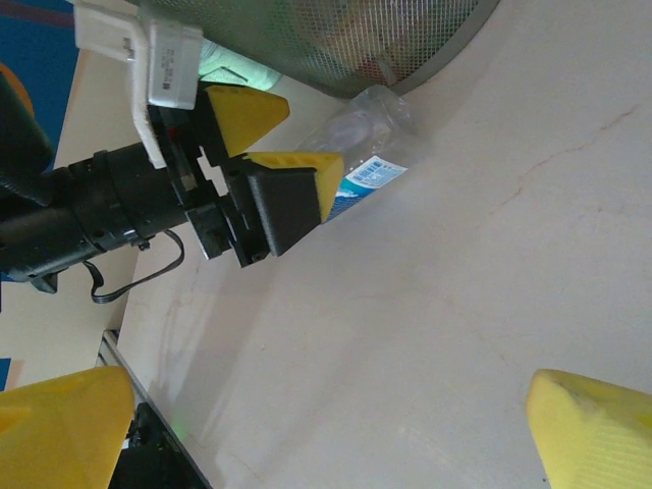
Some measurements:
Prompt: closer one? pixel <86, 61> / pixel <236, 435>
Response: pixel <236, 435>

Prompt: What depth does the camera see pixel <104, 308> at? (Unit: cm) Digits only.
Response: 69

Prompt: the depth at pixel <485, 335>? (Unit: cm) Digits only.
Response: 24

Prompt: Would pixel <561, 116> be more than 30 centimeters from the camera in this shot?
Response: No.

